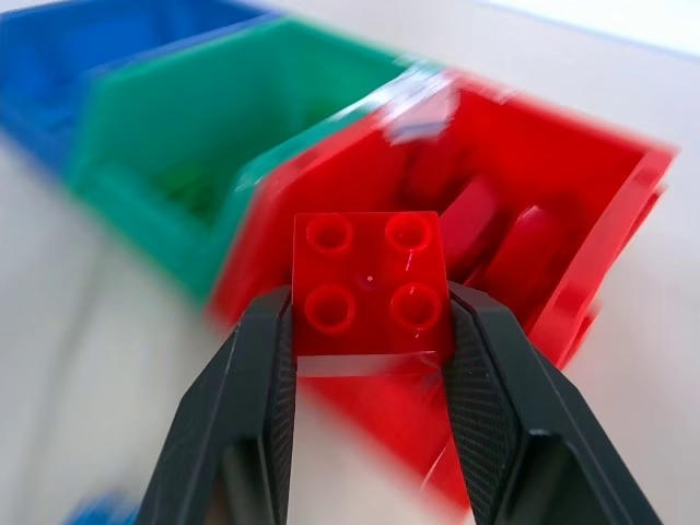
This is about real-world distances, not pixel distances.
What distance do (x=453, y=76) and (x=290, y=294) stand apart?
0.626 ft

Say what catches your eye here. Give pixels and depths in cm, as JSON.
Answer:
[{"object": "red block", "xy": [372, 281], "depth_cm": 8.9}]

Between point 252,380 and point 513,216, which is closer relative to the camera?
point 252,380

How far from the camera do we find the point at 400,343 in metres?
0.084

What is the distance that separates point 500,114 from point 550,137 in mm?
28

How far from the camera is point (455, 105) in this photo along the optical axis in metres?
0.233

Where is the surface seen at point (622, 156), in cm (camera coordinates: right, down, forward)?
(12.8, -4.8, 19.7)

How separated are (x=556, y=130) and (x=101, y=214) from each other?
0.770 ft

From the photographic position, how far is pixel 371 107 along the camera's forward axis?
20.7 cm

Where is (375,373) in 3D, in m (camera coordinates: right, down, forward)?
(0.007, 0.024, 0.093)

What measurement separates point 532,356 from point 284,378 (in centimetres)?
3.9

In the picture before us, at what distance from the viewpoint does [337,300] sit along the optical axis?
8.7cm

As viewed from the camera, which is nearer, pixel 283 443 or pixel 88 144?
pixel 283 443

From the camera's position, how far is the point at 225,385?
6.2cm

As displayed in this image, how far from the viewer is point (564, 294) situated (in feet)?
0.437

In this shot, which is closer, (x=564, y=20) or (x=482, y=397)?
(x=482, y=397)

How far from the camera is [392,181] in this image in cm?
22.3

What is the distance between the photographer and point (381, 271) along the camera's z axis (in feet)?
0.295
